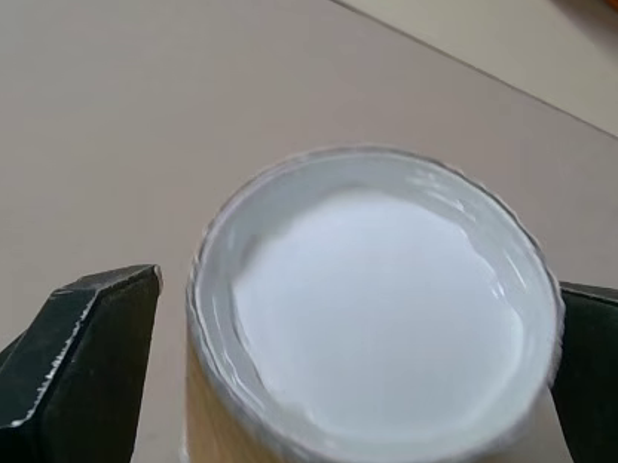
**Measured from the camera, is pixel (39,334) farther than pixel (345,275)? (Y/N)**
N

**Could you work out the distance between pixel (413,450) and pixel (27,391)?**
about 0.046 m

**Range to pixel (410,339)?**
about 0.084 m

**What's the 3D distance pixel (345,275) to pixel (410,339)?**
about 0.014 m

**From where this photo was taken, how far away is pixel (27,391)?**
about 0.059 m

